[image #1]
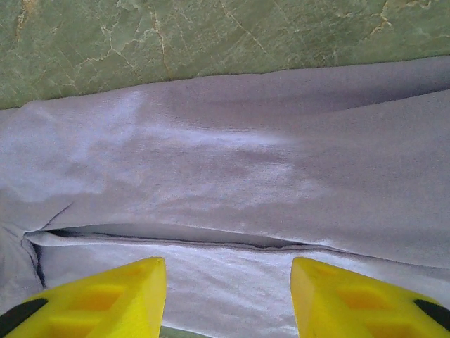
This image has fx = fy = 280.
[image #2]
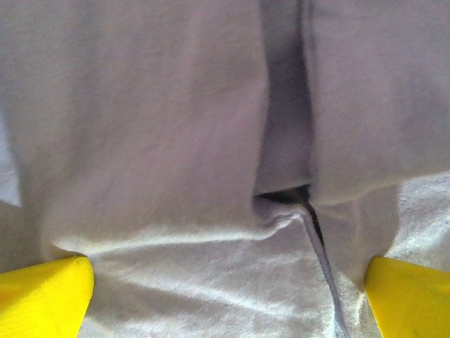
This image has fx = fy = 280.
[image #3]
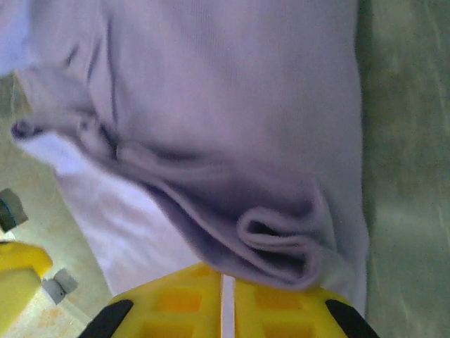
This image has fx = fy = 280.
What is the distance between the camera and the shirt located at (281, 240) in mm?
around 80 mm
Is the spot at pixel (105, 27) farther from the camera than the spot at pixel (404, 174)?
yes
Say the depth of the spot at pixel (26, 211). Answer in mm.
around 394 mm
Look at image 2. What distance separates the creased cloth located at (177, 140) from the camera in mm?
around 74 mm
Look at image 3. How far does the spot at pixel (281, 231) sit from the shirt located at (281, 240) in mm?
around 3 mm
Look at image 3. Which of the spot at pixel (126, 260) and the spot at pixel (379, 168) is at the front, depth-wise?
the spot at pixel (379, 168)
